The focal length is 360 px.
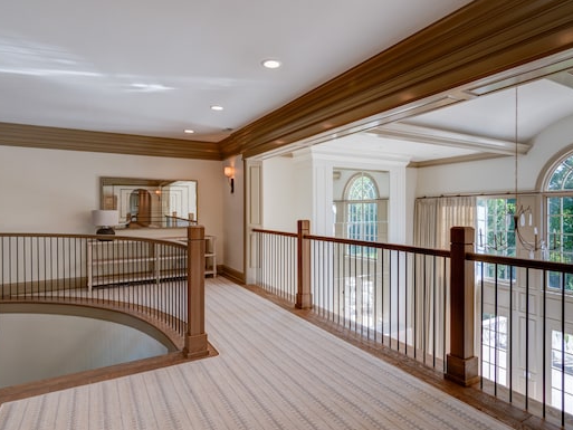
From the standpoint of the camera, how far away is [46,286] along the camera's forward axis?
5.61m

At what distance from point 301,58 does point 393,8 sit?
952mm

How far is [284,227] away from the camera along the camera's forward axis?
6733 millimetres

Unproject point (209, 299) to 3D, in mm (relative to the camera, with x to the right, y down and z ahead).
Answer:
(-1031, 1148, 4944)

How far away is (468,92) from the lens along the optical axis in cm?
243

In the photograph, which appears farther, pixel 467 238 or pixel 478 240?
pixel 478 240

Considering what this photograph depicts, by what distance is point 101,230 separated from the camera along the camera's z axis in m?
5.70

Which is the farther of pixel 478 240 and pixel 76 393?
pixel 478 240

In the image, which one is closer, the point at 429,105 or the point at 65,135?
the point at 429,105

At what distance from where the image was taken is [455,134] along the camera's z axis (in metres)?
5.26

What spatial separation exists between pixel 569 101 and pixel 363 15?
4.05 metres

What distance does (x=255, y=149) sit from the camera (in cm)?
540

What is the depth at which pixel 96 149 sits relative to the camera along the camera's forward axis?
5861 mm

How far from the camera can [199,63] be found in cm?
314

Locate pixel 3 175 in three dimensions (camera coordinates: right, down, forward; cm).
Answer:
(-403, -56, 539)

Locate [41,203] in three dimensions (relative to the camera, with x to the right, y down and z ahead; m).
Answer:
(-3.63, -0.17, 5.57)

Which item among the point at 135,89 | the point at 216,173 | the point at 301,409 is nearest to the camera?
the point at 301,409

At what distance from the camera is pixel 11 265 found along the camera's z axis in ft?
17.9

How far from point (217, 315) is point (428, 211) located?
5.53 m

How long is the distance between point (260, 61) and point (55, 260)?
4.60 meters

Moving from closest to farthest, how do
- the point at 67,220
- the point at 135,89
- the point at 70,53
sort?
1. the point at 70,53
2. the point at 135,89
3. the point at 67,220

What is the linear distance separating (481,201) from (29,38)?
737 centimetres

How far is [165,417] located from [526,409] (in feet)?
7.37
